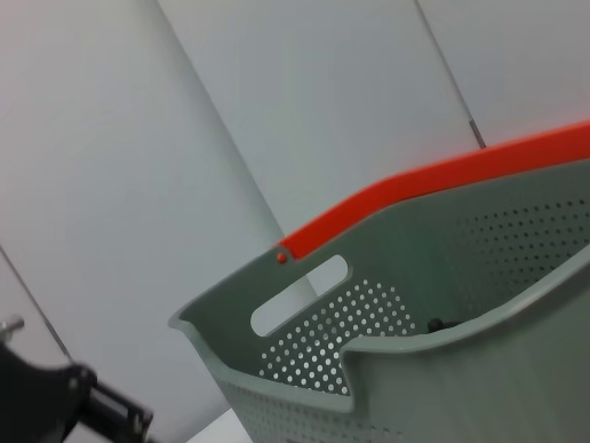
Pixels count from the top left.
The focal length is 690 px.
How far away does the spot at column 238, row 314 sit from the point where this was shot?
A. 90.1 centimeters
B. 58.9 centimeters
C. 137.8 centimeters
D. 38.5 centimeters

B

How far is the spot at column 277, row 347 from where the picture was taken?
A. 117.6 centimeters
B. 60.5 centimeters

B

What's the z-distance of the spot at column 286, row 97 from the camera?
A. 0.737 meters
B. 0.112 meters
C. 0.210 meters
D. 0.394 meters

A

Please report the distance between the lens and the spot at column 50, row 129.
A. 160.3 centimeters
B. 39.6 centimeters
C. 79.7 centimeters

C

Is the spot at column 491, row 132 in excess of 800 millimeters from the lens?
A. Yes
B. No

B

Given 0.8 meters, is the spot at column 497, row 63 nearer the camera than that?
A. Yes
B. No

A

